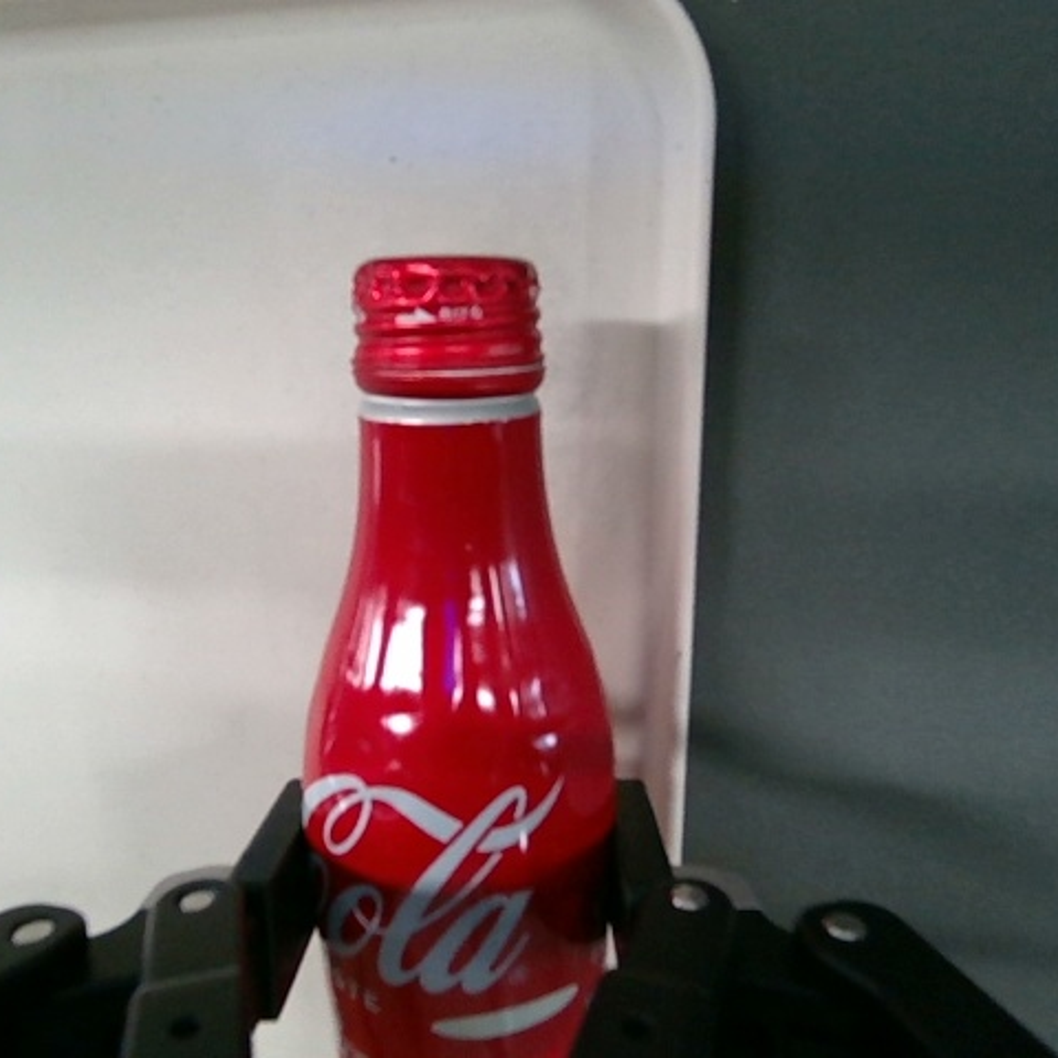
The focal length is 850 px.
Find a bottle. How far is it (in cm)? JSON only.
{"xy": [457, 770], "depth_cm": 11.2}
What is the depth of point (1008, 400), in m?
0.16
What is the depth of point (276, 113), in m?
0.18
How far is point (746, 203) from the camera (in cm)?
16.9
